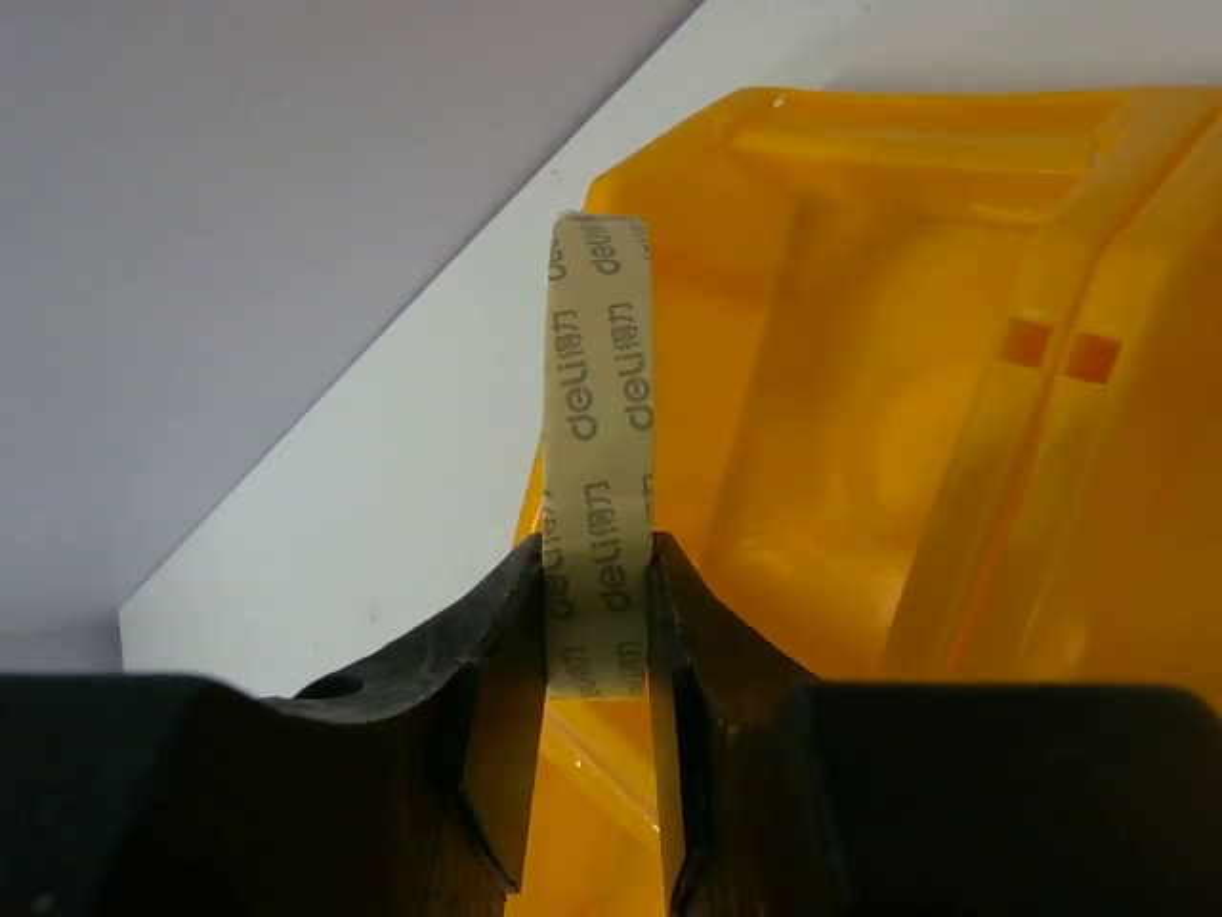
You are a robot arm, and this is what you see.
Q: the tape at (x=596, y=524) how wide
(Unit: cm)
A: 1.8cm
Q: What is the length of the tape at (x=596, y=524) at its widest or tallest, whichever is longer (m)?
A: 0.084m
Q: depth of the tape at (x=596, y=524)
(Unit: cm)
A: 12.4cm
